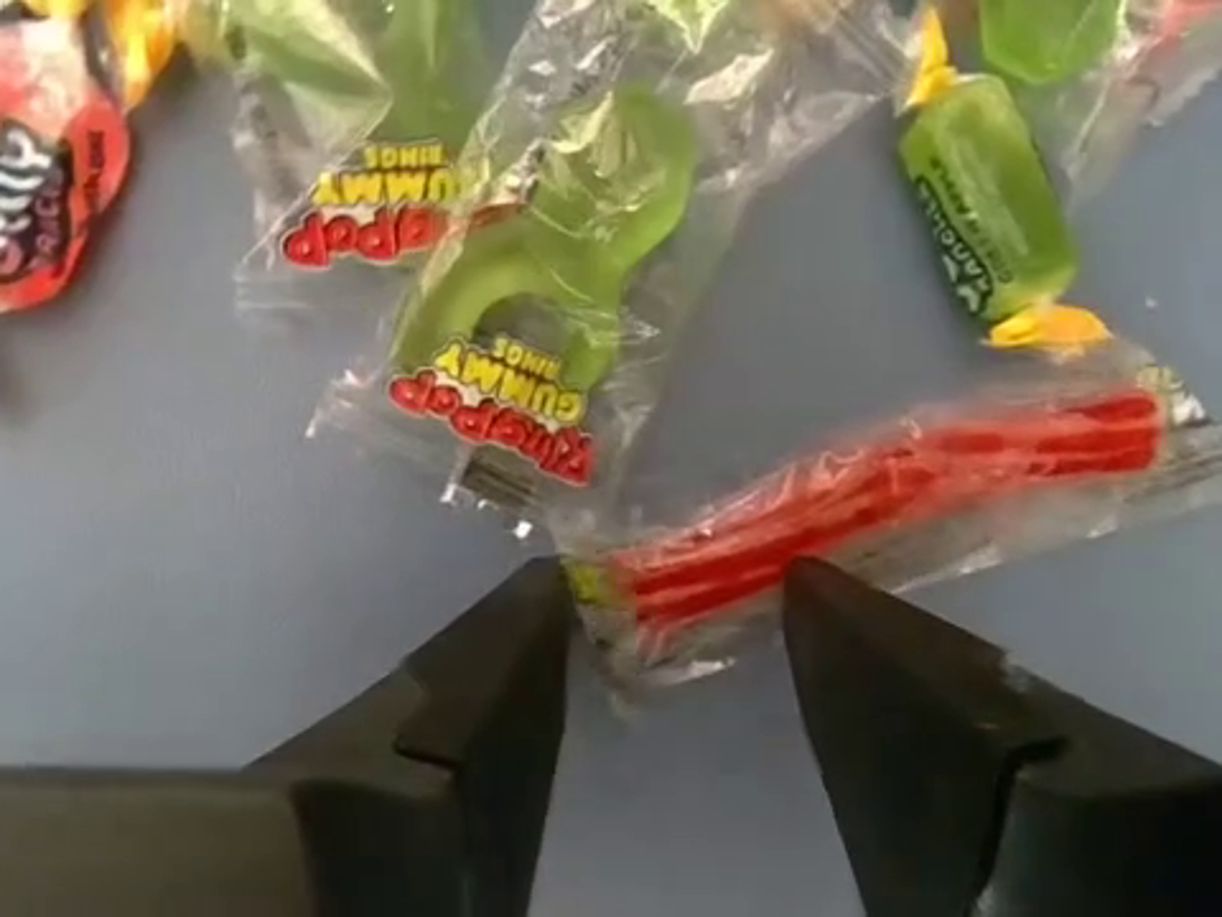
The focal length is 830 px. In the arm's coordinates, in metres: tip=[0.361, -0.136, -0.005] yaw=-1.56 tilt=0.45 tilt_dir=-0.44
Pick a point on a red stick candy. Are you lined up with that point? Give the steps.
Red stick candy: at (899, 497)
Spot straight below the gripper: (678, 611)
Gap right in the image ~ 0.031 m
Gap up in the image ~ 0.015 m
Image right, in the arm's axes = (cos(yaw), sin(yaw)) = (cos(-1.56), sin(-1.56)) = (0.011, -1.000)
Image up, in the arm's axes = (-sin(yaw), cos(yaw)) = (1.000, 0.011)
Move = gap right * image right + gap up * image up = 0.031 * (0.011, -1.000) + 0.015 * (1.000, 0.011) = (0.015, -0.031) m
Goal = tip + move = (0.361, -0.136) + (0.015, -0.031) = (0.376, -0.167) m
Distance to move = sqrt(0.015**2 + (-0.031)**2) = 0.034 m
Lined up (within 0.02 m)? 0.034 >= 0.02, so no
